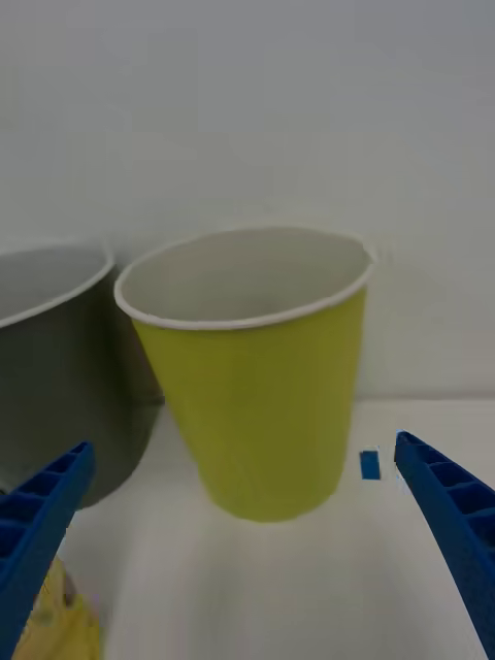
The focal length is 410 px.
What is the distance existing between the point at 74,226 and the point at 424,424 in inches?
17.64

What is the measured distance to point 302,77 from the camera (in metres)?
0.34

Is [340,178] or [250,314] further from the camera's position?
[250,314]

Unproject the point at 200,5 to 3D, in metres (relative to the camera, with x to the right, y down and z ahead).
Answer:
(-0.037, -0.263, 0.324)

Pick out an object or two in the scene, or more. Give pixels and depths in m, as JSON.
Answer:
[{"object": "gray bin", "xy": [57, 361], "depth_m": 0.326}, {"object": "light green bin", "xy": [257, 402], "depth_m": 0.289}]

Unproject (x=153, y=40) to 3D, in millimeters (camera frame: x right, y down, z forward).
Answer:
(-79, -247, 340)

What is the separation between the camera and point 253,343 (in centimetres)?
25.3

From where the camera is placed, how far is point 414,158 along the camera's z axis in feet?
1.19

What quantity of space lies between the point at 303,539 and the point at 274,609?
6.3cm

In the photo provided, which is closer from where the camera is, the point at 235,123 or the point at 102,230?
the point at 235,123

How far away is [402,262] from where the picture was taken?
41.6 cm

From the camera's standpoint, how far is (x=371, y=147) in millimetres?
363

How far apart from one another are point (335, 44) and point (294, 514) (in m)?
0.41

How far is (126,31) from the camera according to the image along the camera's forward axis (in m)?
0.34

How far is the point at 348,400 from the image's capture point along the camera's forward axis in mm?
345

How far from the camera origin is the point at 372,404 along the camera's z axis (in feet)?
1.64

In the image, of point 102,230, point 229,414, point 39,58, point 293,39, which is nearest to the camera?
point 229,414

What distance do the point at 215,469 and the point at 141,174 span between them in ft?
0.95
